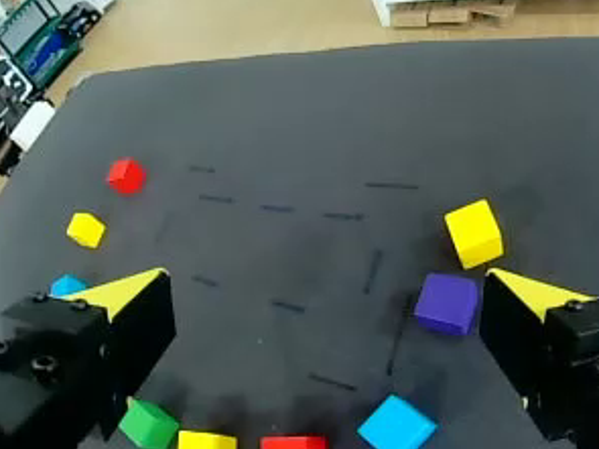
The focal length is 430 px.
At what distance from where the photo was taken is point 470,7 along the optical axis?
1397 mm

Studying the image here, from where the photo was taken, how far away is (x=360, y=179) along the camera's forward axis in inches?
14.11

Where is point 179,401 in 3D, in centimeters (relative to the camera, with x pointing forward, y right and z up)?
(32.5, -9.9, -14.9)

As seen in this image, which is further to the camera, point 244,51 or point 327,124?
point 244,51

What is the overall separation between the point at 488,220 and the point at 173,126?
1.368ft

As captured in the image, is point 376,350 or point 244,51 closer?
point 376,350

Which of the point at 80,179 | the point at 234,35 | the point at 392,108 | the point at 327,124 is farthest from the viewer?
the point at 234,35

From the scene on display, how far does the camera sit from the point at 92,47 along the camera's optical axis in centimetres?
335.8

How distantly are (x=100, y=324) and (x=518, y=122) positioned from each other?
33.4cm

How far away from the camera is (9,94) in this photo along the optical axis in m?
2.09

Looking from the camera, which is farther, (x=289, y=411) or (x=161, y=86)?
(x=161, y=86)

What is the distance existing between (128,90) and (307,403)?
0.59 m

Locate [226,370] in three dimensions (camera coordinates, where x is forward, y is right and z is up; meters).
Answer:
(0.322, -0.058, -0.117)

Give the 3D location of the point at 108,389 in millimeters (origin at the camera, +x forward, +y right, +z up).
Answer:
(81, -40, -37)

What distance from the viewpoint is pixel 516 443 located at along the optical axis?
0.679ft

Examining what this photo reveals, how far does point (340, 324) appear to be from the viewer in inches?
11.90

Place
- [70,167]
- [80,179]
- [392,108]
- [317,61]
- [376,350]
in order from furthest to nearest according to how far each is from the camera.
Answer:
[70,167]
[80,179]
[317,61]
[392,108]
[376,350]

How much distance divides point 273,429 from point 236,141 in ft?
0.99

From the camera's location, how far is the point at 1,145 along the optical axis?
104.72 inches

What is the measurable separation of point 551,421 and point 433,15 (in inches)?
67.85

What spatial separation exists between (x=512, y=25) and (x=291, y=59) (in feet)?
4.11

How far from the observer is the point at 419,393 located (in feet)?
0.83

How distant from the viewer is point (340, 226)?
13.57 inches
